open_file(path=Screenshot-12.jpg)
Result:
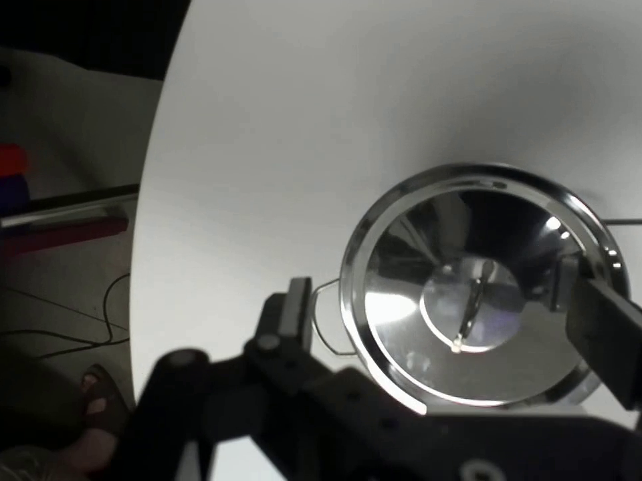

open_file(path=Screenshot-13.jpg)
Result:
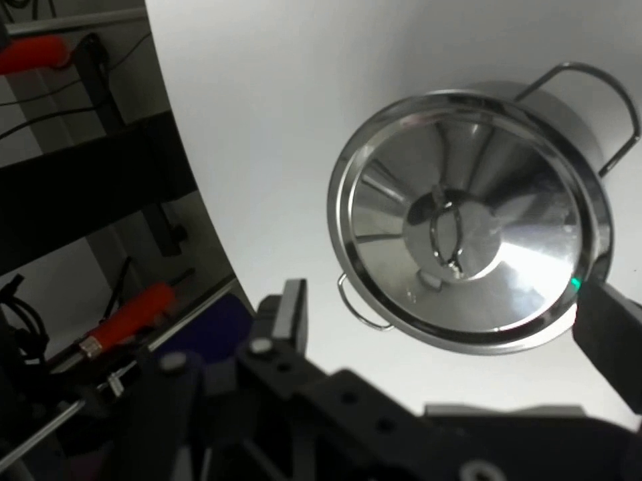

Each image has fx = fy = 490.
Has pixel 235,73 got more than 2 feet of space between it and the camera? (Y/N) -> N
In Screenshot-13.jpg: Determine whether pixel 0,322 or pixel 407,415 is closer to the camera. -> pixel 407,415
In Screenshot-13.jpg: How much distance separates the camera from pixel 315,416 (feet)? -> roughly 0.3 feet
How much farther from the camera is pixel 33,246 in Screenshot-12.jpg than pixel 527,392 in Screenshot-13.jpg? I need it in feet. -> 2.7 feet
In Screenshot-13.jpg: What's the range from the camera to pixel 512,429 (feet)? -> roughly 0.3 feet
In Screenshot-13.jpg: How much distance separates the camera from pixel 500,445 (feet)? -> roughly 0.3 feet
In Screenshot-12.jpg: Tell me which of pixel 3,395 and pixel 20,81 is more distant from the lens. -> pixel 3,395
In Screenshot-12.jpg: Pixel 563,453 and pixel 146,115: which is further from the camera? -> pixel 146,115
